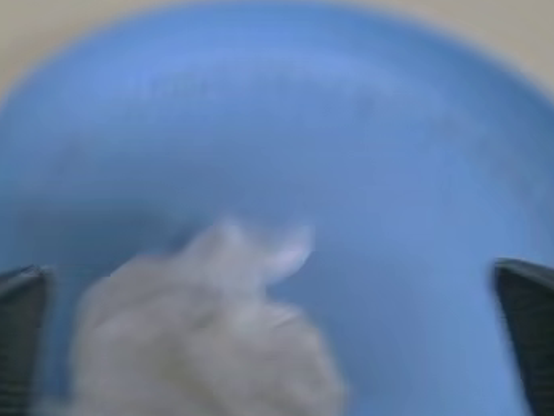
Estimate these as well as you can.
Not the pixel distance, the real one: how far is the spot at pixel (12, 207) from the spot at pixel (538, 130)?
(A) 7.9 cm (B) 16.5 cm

B

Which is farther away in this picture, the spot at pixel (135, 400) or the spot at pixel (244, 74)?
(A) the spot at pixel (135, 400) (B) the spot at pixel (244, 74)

B

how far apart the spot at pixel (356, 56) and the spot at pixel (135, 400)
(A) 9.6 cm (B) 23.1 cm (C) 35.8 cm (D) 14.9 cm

D

